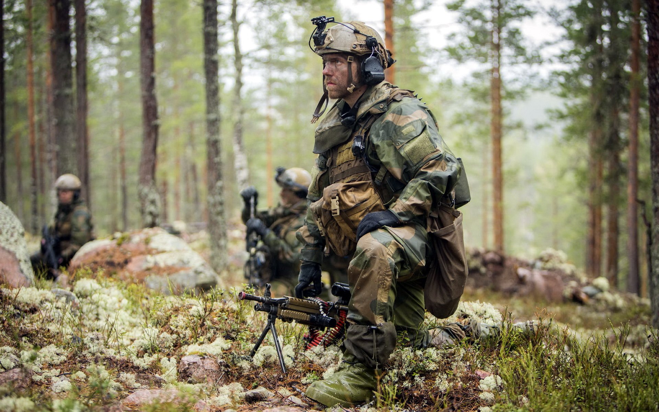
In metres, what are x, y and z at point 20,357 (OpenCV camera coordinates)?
(-2.17, 1.07, 3.34)

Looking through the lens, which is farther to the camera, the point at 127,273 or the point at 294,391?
the point at 127,273

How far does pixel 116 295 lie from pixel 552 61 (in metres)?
14.9

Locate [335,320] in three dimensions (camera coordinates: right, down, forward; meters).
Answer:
(0.05, 0.92, 3.85)

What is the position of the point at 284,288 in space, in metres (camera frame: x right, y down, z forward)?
(-0.72, 1.31, 7.50)

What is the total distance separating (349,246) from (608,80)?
40.7ft

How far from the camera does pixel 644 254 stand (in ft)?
61.8

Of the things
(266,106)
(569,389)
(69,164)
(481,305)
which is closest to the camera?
(569,389)

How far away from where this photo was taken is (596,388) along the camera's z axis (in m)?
2.88

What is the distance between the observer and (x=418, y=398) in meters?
3.21

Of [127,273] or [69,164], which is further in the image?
[69,164]

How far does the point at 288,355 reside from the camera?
387cm

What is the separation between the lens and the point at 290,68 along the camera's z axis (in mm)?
25312

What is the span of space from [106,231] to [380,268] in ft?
90.8

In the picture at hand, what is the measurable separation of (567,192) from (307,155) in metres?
15.1

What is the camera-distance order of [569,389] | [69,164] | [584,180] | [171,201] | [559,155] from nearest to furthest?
[569,389] < [69,164] < [584,180] < [559,155] < [171,201]

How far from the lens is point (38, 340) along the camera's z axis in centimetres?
376

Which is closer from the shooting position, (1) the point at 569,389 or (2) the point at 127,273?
(1) the point at 569,389

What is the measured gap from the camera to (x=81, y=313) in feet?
13.5

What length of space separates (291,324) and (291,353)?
25.9 inches

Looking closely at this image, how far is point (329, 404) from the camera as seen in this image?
3.06m

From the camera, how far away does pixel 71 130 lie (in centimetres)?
1200

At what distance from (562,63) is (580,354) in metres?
14.1
